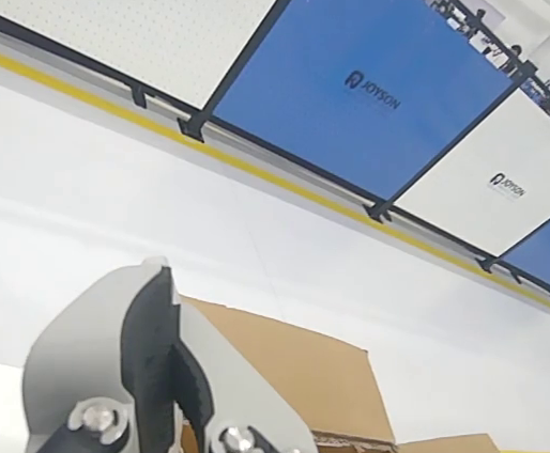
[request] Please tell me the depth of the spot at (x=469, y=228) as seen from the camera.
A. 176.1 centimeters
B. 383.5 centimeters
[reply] B
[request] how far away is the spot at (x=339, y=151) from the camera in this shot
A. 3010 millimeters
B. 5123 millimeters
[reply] A
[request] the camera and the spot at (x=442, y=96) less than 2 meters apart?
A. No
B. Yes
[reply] A
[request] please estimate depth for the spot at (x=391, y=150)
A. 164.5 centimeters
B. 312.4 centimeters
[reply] B
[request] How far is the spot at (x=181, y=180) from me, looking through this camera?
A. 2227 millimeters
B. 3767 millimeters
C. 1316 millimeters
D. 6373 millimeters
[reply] A
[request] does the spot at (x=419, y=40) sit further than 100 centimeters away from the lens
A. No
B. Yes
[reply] B
